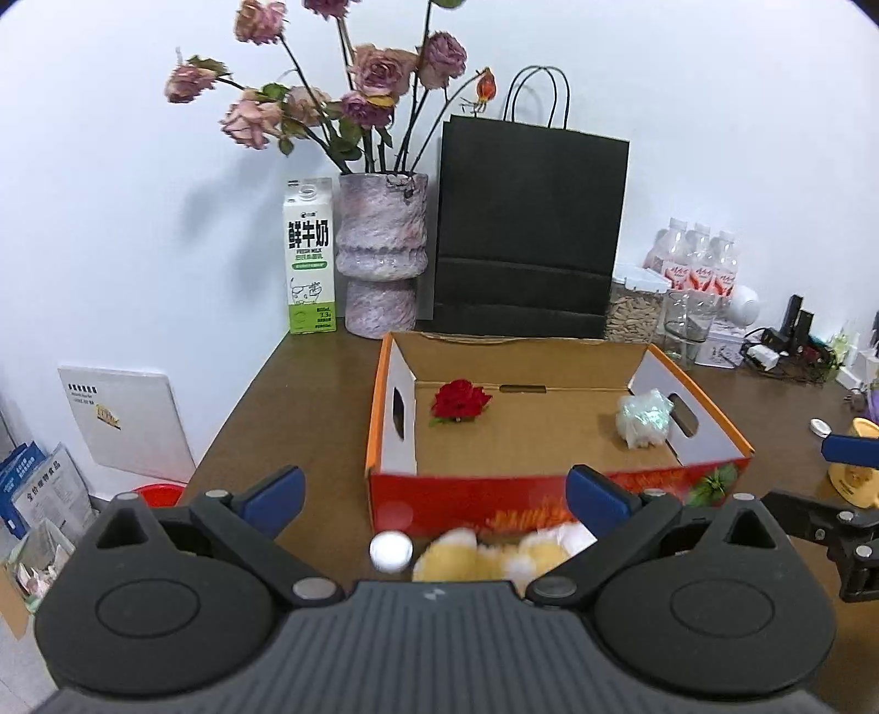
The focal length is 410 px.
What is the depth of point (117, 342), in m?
0.728
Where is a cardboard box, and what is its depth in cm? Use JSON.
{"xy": [532, 430], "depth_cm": 42.4}
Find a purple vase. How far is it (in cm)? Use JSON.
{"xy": [383, 236], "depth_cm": 52.0}
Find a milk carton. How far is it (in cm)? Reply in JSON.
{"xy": [309, 286], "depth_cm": 58.0}
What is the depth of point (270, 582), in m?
0.060
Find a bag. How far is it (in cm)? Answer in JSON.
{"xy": [529, 199], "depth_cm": 51.2}
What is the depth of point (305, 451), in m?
0.375
